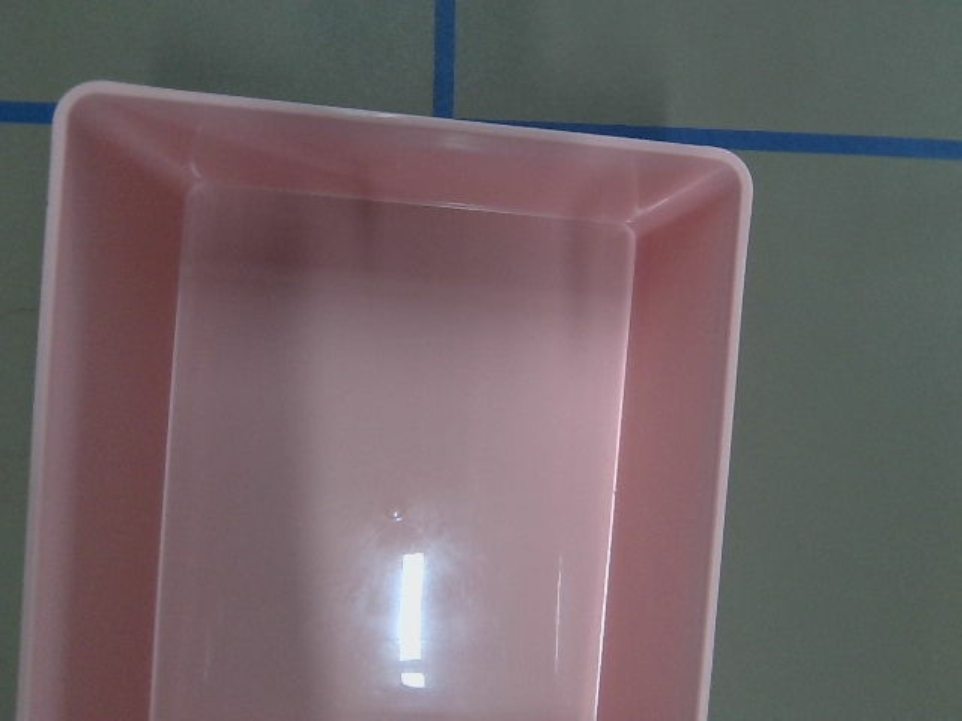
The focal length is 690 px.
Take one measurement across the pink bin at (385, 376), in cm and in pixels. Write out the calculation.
Real size ≈ 24.6 cm
Opposite edges: (36, 399), (727, 447)
Size in pixels = √((727 - 36)² + (447 - 399)²) = 693 px
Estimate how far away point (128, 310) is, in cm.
28.9
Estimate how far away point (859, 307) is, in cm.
36.8
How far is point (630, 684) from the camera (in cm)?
32.7
